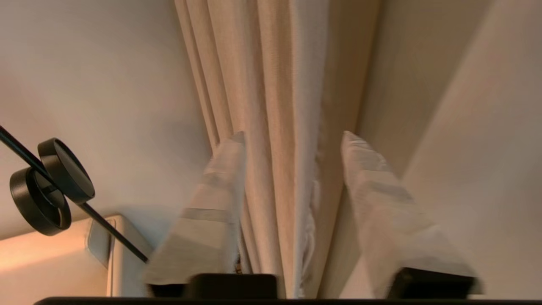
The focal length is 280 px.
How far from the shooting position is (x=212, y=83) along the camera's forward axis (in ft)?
1.451

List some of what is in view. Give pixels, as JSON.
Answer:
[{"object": "pale wall", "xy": [92, 76]}, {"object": "thick beige curtain", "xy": [271, 84]}, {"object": "black double-headed lamp", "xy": [46, 186]}]
